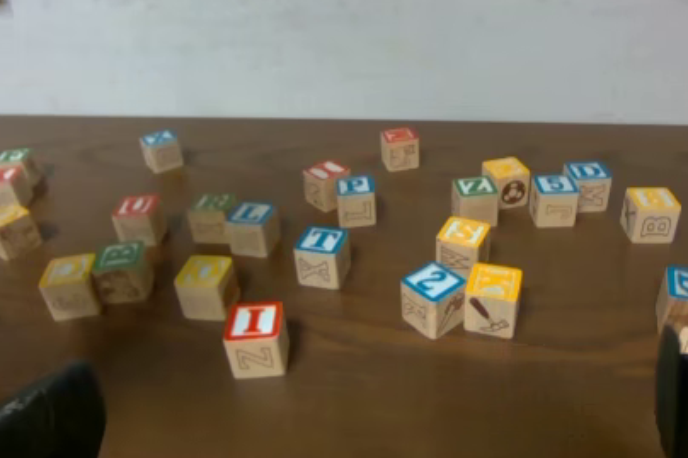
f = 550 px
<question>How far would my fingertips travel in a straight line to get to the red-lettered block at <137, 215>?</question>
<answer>14.6 inches</answer>
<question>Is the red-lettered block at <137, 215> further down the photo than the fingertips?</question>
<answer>no</answer>
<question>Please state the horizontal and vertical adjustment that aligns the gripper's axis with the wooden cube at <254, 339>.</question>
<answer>left by 2.6 inches, down by 4.6 inches</answer>
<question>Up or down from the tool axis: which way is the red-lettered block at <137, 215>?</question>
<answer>down</answer>
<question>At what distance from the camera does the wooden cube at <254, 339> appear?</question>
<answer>11.8 inches</answer>
